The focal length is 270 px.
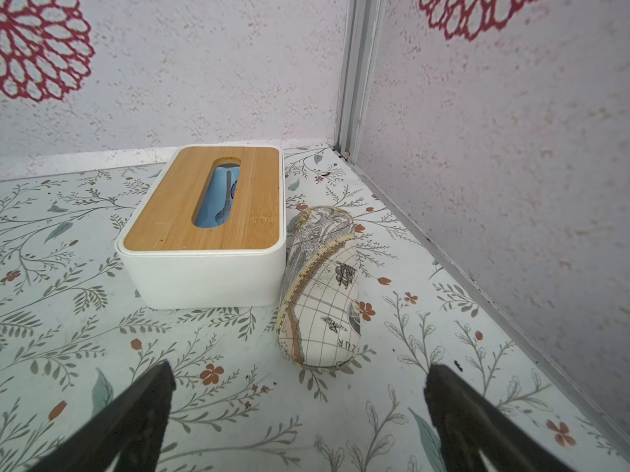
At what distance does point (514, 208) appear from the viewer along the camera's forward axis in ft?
0.90

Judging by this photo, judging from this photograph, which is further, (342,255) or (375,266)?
(375,266)

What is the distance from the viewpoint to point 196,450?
153mm

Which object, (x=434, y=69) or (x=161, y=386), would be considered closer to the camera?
(x=161, y=386)

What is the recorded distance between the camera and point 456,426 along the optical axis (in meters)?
0.08

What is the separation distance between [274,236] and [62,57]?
390 mm

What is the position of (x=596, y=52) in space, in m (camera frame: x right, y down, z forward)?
(0.207, -0.127, 0.201)

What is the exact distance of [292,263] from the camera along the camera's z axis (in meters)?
0.22

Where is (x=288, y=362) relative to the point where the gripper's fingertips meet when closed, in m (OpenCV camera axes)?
(-0.014, 0.038, 0.099)

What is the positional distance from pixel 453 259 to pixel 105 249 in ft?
1.32

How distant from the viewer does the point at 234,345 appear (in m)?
0.20

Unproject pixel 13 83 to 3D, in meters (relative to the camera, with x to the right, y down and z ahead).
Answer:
(-0.393, -0.187, 0.320)

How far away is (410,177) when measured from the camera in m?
0.40

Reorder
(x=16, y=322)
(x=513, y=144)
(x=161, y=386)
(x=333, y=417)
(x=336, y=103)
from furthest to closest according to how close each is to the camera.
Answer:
(x=336, y=103) > (x=513, y=144) > (x=16, y=322) > (x=333, y=417) > (x=161, y=386)

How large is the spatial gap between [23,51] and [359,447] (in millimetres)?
535

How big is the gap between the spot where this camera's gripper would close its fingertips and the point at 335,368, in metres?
0.11

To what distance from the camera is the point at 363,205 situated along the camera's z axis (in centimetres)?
34.6

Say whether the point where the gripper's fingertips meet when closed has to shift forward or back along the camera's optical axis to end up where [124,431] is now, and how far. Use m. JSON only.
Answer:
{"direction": "back", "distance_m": 0.027}

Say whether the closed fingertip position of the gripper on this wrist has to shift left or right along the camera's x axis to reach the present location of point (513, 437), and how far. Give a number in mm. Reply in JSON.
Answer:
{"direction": "right", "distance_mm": 52}

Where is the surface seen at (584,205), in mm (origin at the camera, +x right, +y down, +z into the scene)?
(218, -24, 225)

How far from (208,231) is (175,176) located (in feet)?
0.32

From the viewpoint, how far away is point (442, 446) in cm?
9.2

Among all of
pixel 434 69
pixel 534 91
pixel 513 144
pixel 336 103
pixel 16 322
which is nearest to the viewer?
pixel 16 322

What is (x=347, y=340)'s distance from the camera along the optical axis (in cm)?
17.9

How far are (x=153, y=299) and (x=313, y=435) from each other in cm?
15.3

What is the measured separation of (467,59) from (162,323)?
387 mm

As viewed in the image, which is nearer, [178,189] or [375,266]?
[178,189]
